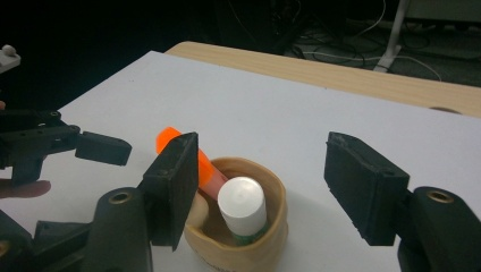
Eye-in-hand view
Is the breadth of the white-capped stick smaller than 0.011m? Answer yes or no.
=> no
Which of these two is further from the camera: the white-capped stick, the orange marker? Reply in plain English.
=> Of the two, the white-capped stick and the orange marker, the farther is the orange marker.
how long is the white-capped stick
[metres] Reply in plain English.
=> The overall length of the white-capped stick works out to 0.034m.
